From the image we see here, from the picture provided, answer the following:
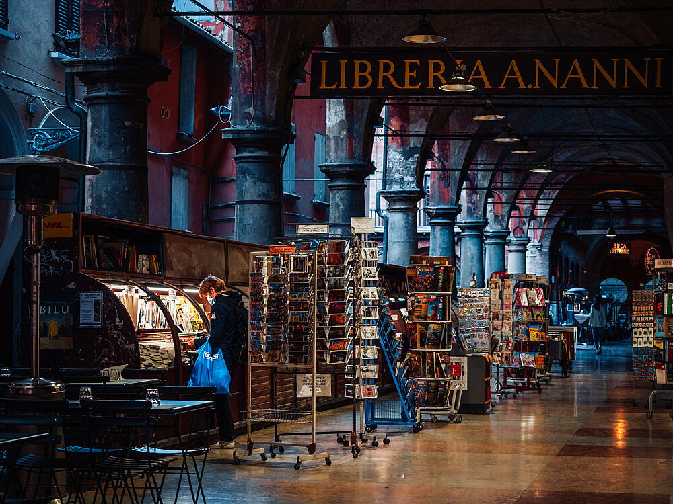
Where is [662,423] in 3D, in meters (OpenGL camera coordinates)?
(3.80, -1.99, -11.39)

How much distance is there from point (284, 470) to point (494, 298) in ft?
26.4

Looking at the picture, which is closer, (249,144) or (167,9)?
(167,9)

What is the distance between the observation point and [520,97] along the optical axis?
23078 mm

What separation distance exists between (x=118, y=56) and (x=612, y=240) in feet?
146

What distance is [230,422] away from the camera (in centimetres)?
870

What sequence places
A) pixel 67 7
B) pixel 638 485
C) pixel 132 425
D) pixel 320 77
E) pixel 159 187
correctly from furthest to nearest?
1. pixel 159 187
2. pixel 67 7
3. pixel 320 77
4. pixel 638 485
5. pixel 132 425

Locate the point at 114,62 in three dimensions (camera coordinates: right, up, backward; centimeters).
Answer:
(-219, 188, -967)

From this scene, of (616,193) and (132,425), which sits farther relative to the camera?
(616,193)

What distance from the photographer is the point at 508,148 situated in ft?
91.6

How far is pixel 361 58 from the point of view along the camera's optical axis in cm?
1188

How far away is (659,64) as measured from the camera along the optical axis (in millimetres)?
11406

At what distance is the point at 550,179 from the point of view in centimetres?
3591

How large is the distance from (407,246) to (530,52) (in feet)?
27.7

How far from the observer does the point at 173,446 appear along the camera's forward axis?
27.3 ft

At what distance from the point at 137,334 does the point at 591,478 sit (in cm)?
400

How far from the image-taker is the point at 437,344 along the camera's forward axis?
1080cm

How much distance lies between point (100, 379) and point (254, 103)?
269 inches

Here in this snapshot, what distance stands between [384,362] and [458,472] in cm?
710

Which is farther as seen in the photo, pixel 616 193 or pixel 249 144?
pixel 616 193

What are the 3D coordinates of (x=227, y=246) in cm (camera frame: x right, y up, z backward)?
(-123, 6, -1107)

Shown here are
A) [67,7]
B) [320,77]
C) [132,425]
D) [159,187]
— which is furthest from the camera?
[159,187]

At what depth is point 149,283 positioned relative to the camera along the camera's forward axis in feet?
30.1
